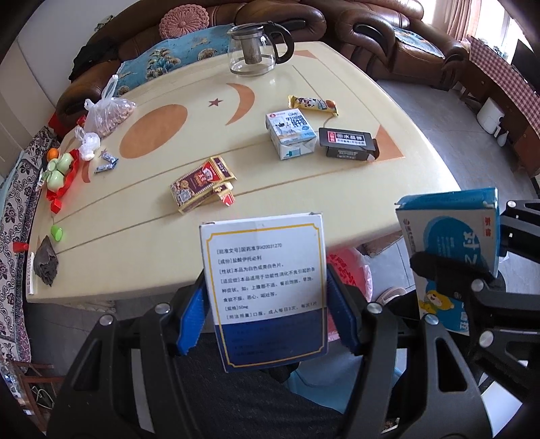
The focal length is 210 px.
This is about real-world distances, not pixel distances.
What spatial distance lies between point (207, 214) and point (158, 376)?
28.9cm

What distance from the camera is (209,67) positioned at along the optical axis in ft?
1.830

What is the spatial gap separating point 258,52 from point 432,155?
0.514 m

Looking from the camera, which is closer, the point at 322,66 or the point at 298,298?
the point at 298,298

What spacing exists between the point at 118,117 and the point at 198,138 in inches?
14.38

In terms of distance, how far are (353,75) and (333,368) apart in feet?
3.136

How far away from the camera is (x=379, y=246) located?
2.012 ft

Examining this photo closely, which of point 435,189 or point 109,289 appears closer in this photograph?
point 109,289

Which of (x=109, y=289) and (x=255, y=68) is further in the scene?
(x=255, y=68)

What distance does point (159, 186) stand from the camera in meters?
0.353

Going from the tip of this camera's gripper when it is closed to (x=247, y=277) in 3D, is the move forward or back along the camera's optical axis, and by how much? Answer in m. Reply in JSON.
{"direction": "back", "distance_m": 0.037}

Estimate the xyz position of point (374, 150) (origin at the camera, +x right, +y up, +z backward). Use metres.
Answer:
(0.179, 0.115, -0.311)

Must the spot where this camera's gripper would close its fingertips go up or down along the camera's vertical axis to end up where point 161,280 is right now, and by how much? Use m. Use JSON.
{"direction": "down", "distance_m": 0.063}

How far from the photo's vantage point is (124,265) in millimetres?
293

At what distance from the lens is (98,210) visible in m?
0.348

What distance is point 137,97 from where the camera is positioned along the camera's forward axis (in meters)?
0.541

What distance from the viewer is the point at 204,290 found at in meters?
0.095

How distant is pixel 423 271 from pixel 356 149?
273 mm

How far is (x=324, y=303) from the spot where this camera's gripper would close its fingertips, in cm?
4.3

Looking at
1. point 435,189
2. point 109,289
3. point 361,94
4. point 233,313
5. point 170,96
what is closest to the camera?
point 233,313

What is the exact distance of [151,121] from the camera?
0.452 metres

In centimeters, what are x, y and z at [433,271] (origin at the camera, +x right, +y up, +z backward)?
(9.0, -3.0, -8.6)

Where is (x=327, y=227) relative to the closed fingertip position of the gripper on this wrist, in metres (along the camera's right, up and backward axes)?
(0.084, 0.020, -0.164)

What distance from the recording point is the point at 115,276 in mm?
285

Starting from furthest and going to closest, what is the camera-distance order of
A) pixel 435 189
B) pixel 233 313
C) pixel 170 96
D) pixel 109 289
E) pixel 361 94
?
1. pixel 170 96
2. pixel 361 94
3. pixel 435 189
4. pixel 109 289
5. pixel 233 313

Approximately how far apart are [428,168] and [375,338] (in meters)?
0.417

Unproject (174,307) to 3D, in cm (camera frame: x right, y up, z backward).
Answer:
(-4.1, -3.9, -7.7)
